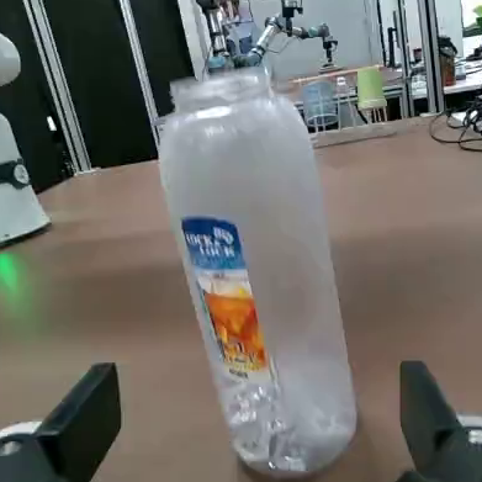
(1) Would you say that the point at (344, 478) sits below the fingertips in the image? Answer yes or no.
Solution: Yes.
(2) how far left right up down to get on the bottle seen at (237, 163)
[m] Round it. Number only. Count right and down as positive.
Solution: [-0.02, -0.06]
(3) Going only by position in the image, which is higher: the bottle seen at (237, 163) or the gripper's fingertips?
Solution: The bottle seen at (237, 163).
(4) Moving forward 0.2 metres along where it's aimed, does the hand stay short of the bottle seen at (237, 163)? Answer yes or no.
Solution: No.
